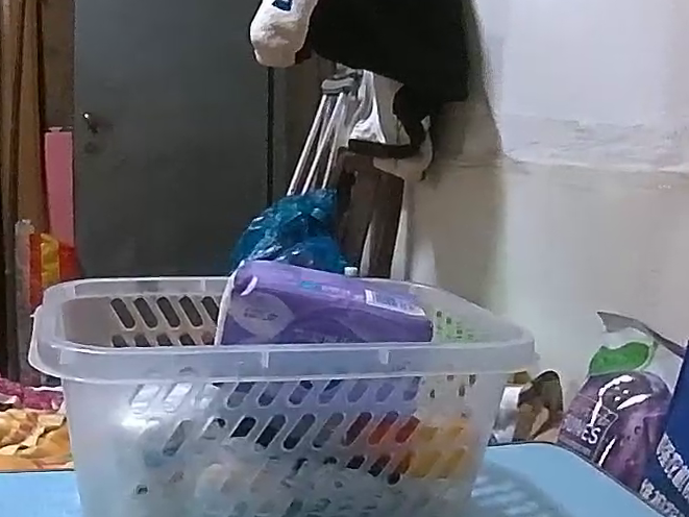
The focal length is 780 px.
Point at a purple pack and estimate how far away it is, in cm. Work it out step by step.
Position in the image: (272, 302)
Edge pixels: (222, 302), (414, 300)
Size in pixels = sqrt((414 - 222)^2 + (302 - 300)^2) = 192 px
Real size ≈ 11.8 cm
Distance from the camera = focal length * real size / size in pixels = 780 * 11.8 / 192 = 47.9 cm
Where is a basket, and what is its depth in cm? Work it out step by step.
Position in the image: (202, 448)
Edge pixels: (67, 419), (494, 414)
Size in pixels = sqrt((494 - 67)^2 + (419 - 414)^2) = 427 px
Real size ≈ 24.7 cm
Distance from the camera = focal length * real size / size in pixels = 780 * 24.7 / 427 = 45.1 cm
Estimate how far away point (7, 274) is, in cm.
266.7
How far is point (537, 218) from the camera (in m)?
1.323
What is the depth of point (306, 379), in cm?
39.3
